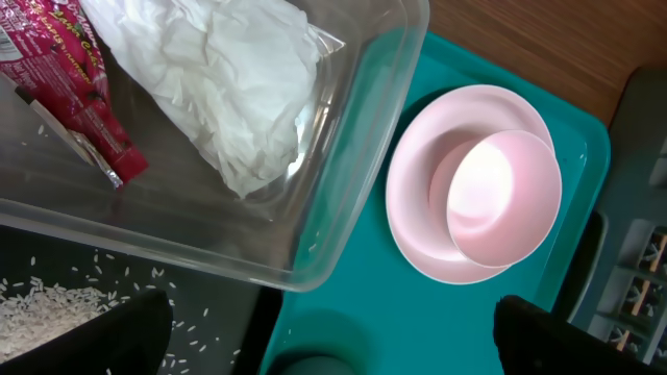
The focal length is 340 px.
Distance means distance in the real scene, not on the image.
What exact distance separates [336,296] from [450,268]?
12.0 cm

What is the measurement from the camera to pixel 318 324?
1.027 ft

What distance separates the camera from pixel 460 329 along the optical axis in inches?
14.24

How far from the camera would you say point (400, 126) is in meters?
0.305

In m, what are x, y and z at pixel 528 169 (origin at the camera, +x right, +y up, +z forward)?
(0.198, 0.020, 0.343)

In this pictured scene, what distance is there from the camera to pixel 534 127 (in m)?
0.329

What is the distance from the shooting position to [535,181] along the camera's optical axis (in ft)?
1.137

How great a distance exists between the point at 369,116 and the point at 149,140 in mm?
163

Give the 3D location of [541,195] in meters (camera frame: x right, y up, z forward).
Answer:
(0.212, -0.007, 0.345)

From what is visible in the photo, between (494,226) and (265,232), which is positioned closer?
(265,232)

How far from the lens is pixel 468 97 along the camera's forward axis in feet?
1.002

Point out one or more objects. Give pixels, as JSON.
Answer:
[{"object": "clear tub", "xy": [364, 135]}]

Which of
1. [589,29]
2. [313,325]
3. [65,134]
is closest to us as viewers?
[65,134]

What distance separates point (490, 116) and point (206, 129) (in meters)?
0.255

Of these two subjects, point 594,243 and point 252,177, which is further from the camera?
point 594,243

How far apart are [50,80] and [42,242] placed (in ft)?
0.392

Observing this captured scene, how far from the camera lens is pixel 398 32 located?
19.7cm

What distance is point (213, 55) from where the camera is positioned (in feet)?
0.698
